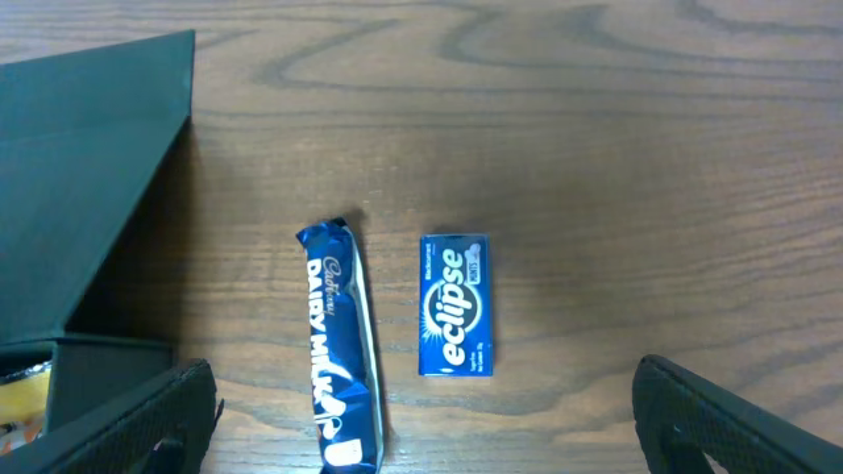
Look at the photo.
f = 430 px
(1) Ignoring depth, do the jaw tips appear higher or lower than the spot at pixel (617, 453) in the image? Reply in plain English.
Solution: The jaw tips are higher in the image.
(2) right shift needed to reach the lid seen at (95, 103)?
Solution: nope
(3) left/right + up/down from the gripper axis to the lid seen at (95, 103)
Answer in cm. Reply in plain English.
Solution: The in-plane displacement from the gripper axis to the lid seen at (95, 103) amounts to 24.8 centimetres left and 2.8 centimetres up.
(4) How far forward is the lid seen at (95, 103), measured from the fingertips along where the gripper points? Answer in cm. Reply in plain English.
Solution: Moving straight along its axis, the tool tip reaches the level of the lid seen at (95, 103) after 26.3 centimetres.
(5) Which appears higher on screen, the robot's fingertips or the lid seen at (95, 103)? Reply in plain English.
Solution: In the photo, the lid seen at (95, 103) appears higher than the robot's fingertips.
